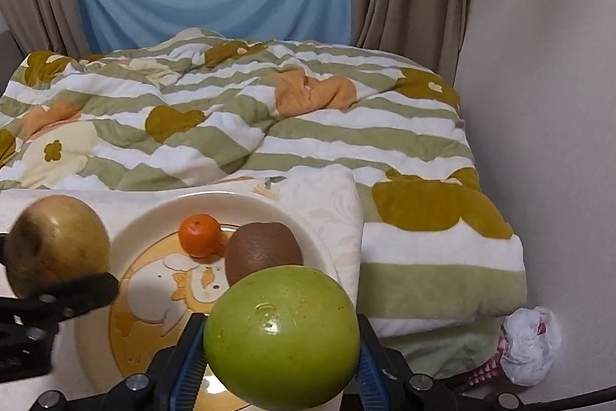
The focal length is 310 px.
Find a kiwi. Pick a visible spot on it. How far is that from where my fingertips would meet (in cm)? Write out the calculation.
Where the fingertips would meet: pixel (279, 330), depth ≈ 12.9 cm
Kiwi: pixel (264, 252), depth ≈ 21.5 cm
Forward = object depth − fingertip depth = 21.5 − 12.9 = 8.6 cm
Right of the fingertips ≈ -1.0 cm
Down from the fingertips ≈ -3.1 cm
Straight-line distance = √(forward² + right² + down²) = √(8.6² + (-1.0)² + (-3.1)²) = 9.2 cm
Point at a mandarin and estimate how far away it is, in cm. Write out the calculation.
Location: (200, 235)
Opposite edges: (179, 240), (222, 231)
Size in the image = √((222 − 179)² + (240 − 231)²) = 44 px
Actual size ≈ 3.6 cm
Depth = focal length × actual size / size in the image = 310 × 3.6 / 44 = 25.4 cm
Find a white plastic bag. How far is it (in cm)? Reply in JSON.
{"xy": [528, 346], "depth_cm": 42.7}
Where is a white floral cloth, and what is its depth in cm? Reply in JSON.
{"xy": [317, 196], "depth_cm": 29.2}
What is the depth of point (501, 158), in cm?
68.1
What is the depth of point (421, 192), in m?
0.429
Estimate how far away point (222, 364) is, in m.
0.095
